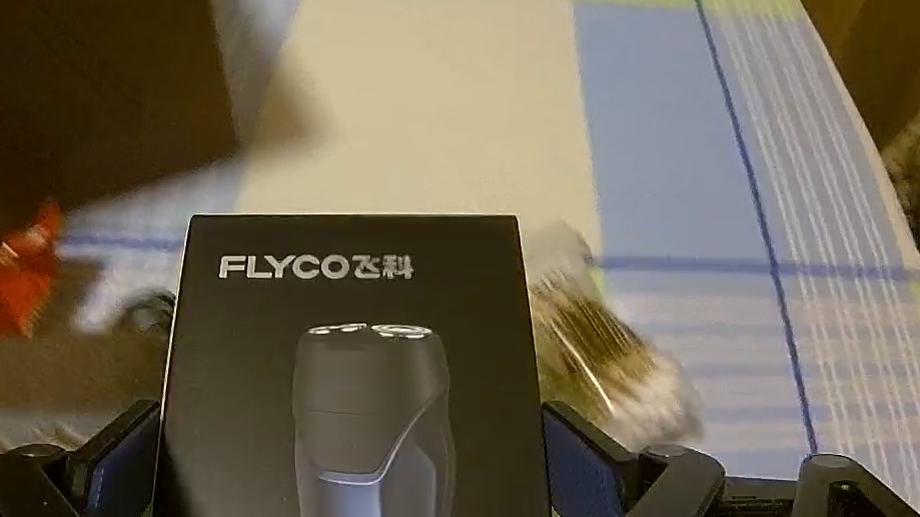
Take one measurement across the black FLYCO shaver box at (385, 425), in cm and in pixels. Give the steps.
Physical span ≈ 6.8 cm
Edge pixels: (162, 425), (540, 425)
Span in pixels = 540 - 162 = 378 px
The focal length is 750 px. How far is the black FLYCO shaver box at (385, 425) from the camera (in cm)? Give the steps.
Distance = focal length * physical span / span in pixels = 750 * 6.8 / 378 = 13.5 cm
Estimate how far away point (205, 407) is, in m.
0.132
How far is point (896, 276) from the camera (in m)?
0.264
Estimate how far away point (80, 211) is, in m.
0.305
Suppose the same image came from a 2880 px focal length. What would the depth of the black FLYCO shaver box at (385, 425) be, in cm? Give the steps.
Distance = focal length * physical span / span in pixels = 2880 * 6.8 / 378 = 51.8 cm
